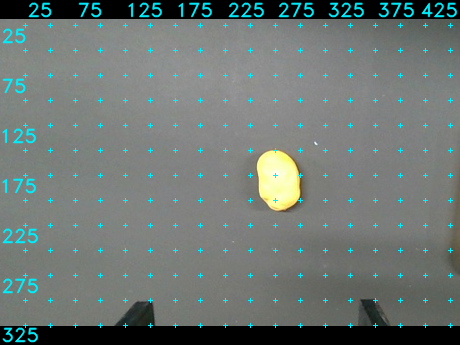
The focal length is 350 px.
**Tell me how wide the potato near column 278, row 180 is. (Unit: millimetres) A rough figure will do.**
65 mm

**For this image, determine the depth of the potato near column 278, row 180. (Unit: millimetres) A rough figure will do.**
532 mm

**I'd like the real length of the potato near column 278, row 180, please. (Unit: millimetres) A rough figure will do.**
94 mm

